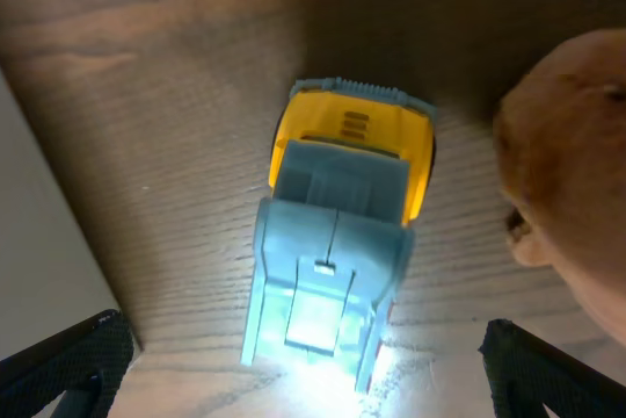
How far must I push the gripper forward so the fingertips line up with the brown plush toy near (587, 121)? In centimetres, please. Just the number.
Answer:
3.3
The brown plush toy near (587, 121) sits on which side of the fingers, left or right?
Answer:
right
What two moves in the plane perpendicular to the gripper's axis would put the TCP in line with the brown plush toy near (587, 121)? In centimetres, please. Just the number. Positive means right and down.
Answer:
7.9, -5.0
